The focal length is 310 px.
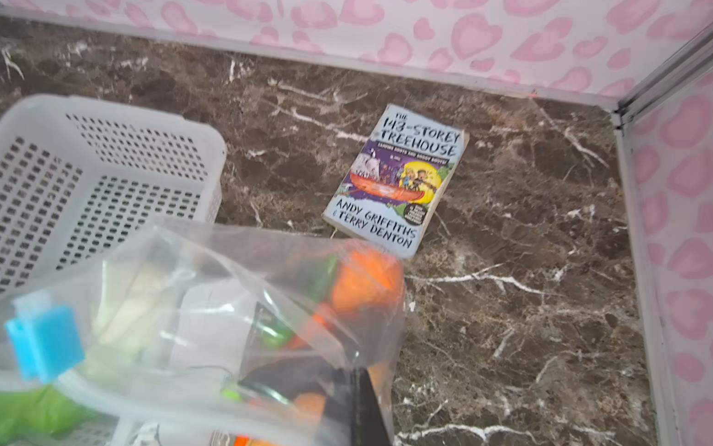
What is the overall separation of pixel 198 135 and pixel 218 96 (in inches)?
6.94

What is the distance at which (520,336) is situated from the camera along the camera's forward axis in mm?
398

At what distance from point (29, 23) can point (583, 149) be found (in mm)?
950

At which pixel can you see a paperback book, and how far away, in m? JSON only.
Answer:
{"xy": [398, 181], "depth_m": 0.422}

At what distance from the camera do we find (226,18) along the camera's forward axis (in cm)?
50.1

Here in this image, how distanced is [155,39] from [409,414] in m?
0.666

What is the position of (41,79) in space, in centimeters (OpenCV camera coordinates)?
(-51.5, -21.9, 48.2)

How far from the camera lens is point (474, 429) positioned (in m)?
0.367

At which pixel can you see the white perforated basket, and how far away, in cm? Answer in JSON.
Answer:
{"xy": [68, 162], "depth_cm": 40.3}

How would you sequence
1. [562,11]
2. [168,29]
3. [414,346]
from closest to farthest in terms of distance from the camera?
[414,346] < [562,11] < [168,29]

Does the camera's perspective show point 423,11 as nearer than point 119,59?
Yes

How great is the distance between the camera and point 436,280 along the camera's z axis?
413 millimetres

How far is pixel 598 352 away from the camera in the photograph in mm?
397

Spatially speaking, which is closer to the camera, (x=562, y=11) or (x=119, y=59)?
(x=562, y=11)

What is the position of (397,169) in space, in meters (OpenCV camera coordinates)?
(0.056, -0.070, 0.429)

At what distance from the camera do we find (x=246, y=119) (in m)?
0.474

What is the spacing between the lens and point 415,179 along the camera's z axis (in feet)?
1.386

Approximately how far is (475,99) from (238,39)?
416 millimetres

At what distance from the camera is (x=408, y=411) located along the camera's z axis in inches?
14.50
